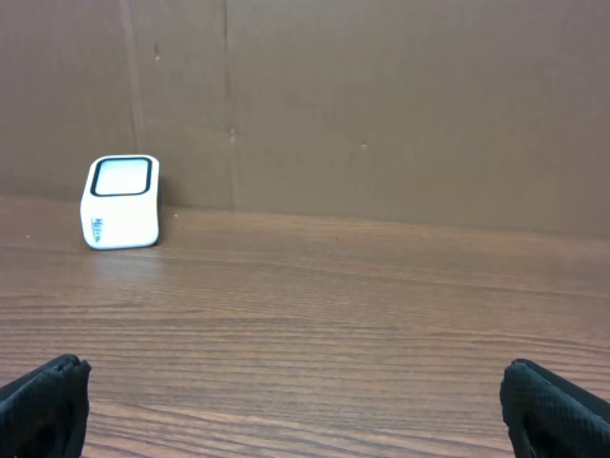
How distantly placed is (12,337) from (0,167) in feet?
1.416

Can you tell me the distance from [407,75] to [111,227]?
1.390 ft

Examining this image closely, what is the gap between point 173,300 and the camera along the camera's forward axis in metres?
0.429

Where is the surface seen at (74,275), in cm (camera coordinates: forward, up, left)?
(46.7, -5.3, 26.2)

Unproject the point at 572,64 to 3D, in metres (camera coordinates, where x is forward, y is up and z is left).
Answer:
(0.510, 0.206, -0.335)

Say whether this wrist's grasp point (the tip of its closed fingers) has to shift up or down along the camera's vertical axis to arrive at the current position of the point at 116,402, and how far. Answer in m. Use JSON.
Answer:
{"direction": "down", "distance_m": 0.097}

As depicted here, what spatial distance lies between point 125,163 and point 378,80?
35.9 centimetres

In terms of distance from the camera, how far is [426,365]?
357mm

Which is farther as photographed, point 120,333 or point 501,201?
point 501,201

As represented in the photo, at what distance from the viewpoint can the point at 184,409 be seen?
30.8 cm

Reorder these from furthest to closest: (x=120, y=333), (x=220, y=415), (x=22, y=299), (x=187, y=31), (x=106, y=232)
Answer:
1. (x=187, y=31)
2. (x=106, y=232)
3. (x=22, y=299)
4. (x=120, y=333)
5. (x=220, y=415)

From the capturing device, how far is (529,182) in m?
0.581

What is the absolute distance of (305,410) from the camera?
31.1 centimetres

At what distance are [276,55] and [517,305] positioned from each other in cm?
42.5

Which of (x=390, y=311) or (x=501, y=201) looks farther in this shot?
(x=501, y=201)

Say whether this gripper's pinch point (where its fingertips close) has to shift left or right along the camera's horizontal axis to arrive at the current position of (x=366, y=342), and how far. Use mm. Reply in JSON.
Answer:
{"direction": "right", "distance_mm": 57}

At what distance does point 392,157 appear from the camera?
58.7cm

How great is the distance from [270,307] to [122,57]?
0.413 meters

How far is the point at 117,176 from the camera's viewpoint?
1.768 ft

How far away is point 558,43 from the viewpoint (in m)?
0.502

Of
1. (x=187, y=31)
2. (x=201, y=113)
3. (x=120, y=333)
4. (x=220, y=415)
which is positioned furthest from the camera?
(x=201, y=113)

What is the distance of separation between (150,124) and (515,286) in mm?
539

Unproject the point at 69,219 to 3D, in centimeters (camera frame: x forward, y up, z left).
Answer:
(60.0, 1.4, 34.5)

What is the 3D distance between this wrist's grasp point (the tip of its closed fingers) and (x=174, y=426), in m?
0.244

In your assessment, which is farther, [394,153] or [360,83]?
[394,153]

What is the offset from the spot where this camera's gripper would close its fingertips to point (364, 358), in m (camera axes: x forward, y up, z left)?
(0.269, -0.079, -0.052)

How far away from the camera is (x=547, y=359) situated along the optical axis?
0.369 m
